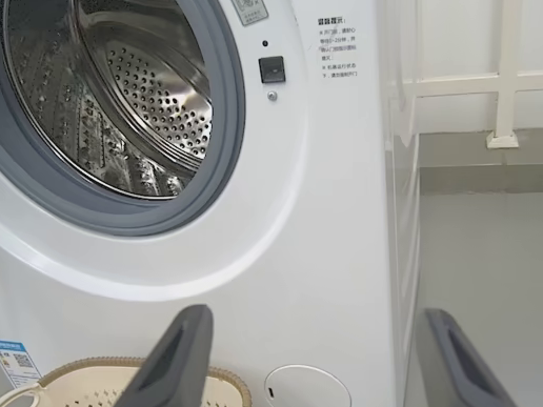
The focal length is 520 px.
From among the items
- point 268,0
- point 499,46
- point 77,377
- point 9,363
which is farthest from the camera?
point 499,46

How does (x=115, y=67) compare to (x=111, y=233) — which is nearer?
(x=111, y=233)

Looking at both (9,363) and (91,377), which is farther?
(9,363)

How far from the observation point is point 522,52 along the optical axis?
3.881ft

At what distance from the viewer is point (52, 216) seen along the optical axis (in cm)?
61.7

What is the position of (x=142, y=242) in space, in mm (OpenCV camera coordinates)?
(-145, 44, 596)

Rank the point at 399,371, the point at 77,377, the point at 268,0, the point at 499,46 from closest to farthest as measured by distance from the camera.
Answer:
the point at 268,0, the point at 399,371, the point at 77,377, the point at 499,46

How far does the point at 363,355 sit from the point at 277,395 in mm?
134

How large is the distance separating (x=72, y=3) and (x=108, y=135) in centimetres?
20.2

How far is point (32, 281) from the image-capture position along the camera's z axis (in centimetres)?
65.2

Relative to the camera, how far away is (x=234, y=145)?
0.502m

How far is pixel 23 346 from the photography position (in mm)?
723

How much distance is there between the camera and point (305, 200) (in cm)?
48.8

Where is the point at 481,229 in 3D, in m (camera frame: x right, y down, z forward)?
(0.427, 0.052, 1.051)

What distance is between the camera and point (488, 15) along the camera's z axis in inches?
45.49

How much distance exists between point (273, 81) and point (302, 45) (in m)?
0.047

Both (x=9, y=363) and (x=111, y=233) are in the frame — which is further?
(x=9, y=363)

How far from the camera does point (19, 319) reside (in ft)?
2.287

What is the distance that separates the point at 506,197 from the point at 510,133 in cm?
16.6

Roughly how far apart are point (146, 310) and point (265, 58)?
0.332 metres

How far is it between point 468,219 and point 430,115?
0.339 m

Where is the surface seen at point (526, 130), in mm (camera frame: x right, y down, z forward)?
(654, -188, 1329)

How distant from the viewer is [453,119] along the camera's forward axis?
131.3cm
